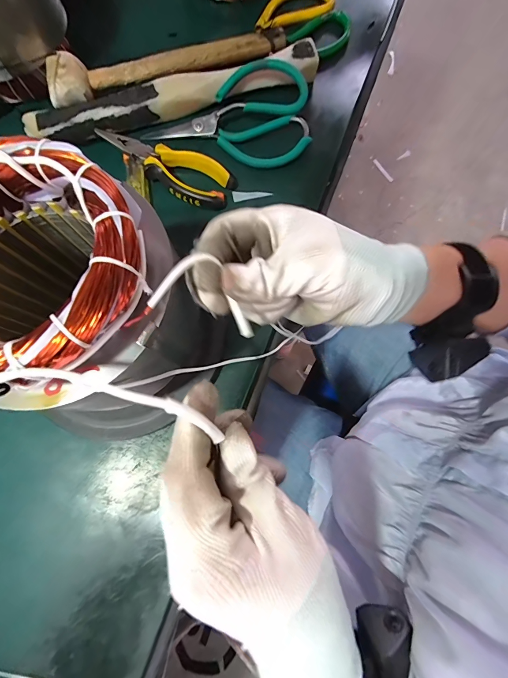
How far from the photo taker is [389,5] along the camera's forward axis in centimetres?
42.9

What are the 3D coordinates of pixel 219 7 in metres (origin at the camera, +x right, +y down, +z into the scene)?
(-0.045, -0.428, 0.423)

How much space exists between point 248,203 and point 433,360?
0.804 feet

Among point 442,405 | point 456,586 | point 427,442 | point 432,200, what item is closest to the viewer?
point 456,586

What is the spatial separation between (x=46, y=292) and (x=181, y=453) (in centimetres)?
19.2

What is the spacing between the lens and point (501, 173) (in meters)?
1.303

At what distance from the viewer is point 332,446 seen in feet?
1.403

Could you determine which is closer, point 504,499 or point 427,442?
point 504,499

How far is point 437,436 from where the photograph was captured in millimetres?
299

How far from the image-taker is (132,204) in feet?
0.569

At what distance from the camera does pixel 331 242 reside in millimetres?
190

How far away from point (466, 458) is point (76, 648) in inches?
13.93

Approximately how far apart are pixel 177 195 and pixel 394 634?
0.408 m

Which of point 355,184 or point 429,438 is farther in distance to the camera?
point 355,184

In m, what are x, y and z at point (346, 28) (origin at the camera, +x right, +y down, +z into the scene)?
(0.116, -0.389, 0.412)

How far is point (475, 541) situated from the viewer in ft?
0.668

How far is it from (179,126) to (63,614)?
1.618 feet

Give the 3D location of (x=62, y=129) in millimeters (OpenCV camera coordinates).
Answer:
(-204, -224, 349)

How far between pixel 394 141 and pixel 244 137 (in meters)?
1.216

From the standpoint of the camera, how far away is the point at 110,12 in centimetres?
43.0

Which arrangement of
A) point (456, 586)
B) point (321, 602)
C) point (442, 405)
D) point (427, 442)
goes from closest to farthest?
point (321, 602) < point (456, 586) < point (427, 442) < point (442, 405)

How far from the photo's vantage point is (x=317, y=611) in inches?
6.14

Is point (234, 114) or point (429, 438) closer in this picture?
point (429, 438)
